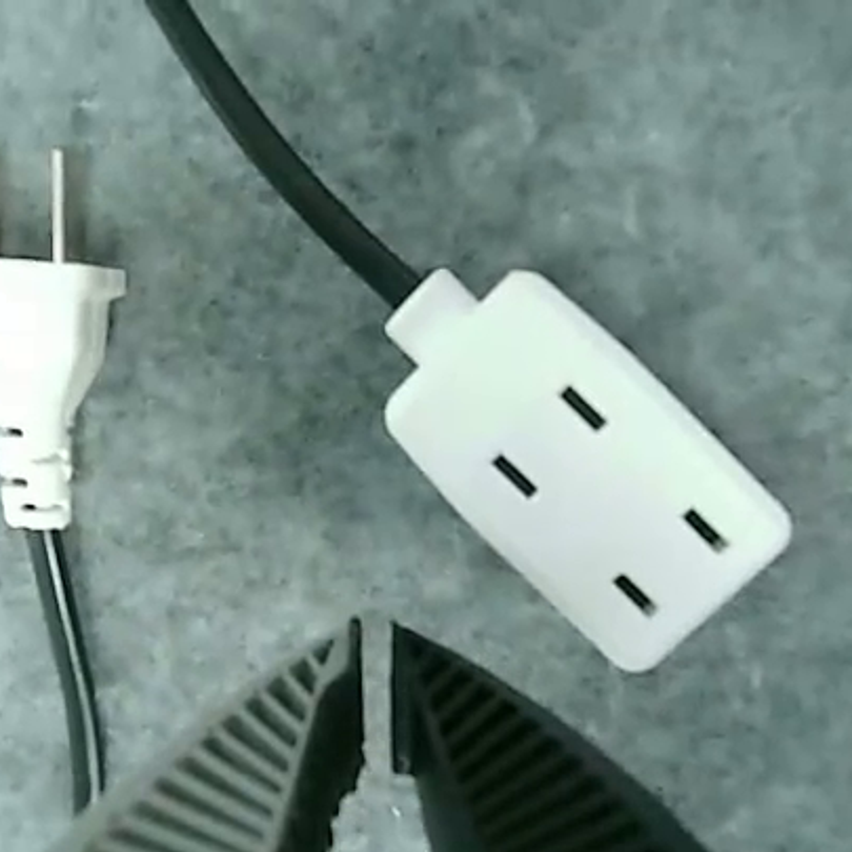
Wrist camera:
[request] To move the view from the outlet block at pixel (590,470) over to the loose plug, should the camera pan right or left?
[reply] left
[request] Imagine wiping the image blank with a sideways stroke beginning at the left border. Does the loose plug vanish ahead of the centre point?
[reply] yes
